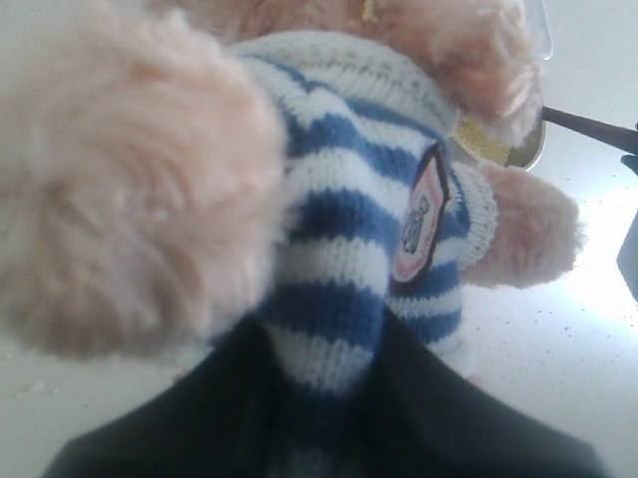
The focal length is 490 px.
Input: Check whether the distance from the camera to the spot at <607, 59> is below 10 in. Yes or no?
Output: no
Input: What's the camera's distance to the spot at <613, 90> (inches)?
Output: Approximately 25.0 in.
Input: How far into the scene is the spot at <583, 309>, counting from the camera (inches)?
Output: Roughly 18.1 in from the viewpoint.
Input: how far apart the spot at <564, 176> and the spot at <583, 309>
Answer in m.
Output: About 0.135 m, straight-line.
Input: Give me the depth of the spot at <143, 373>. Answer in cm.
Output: 23.0 cm.
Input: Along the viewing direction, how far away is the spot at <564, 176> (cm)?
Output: Close to 50.6 cm.
